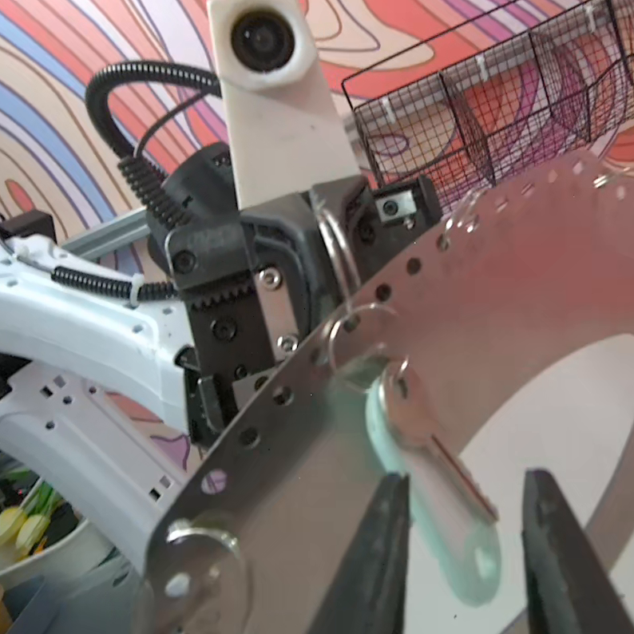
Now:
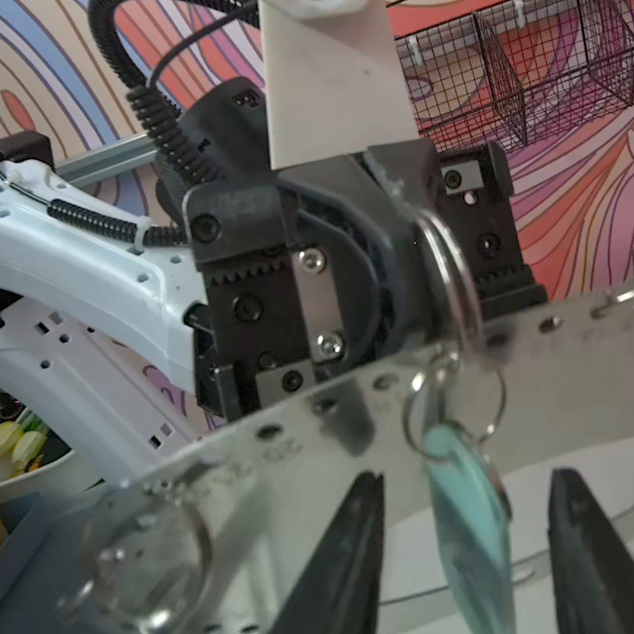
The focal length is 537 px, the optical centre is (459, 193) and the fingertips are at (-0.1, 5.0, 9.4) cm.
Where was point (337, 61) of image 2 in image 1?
[287, 120]
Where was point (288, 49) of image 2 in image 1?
[246, 114]
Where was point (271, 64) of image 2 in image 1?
[233, 127]
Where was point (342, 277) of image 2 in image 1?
[293, 289]
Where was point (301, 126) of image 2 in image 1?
[260, 175]
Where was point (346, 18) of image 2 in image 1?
[290, 87]
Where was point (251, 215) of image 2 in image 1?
[221, 248]
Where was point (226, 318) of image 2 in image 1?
[206, 337]
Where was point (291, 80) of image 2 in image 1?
[250, 139]
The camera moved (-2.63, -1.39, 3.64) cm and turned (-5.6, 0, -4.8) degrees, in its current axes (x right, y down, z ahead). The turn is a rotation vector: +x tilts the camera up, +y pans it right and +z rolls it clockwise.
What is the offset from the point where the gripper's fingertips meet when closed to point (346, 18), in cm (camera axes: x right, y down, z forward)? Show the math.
Match in image 1: (290, 87)
Lens distortion: small
Corrected for the turn = (290, 87) rotated by (5.6, 0, 4.8) degrees = (298, 17)
Shift in x = 298 - 346 = -48 px
Pixels from centre = 298 - 459 = -161 px
Depth = (focal length * move right - pixels from centre * move ahead) / shift = (537 * (-2.63) - (-161) * 3.64) / (-48) = (-1412.31 - (-586.04)) / (-48) = -826.27 / (-48) = 17.2 cm
Right of the camera ~ -3.6 cm
Down from the camera ~ -5.3 cm
Offset = (right, down, depth) - fingertips = (-3.6, -5.3, 17.2) - (-0.1, 5.0, 9.4) = (-3.5, -10.3, 7.8) cm
Between the fingers? no
